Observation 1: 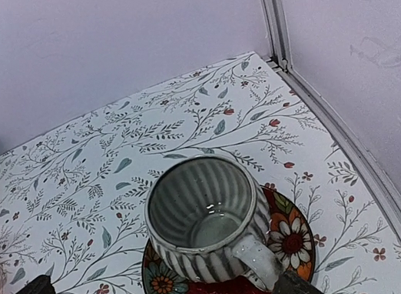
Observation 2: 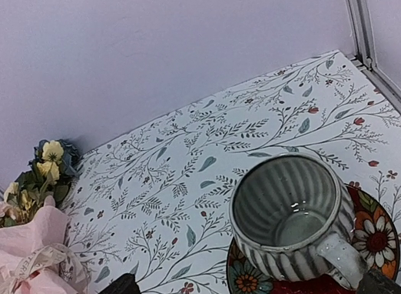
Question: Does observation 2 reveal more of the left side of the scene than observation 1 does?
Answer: Yes.

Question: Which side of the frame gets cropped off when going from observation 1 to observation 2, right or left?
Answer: Right.

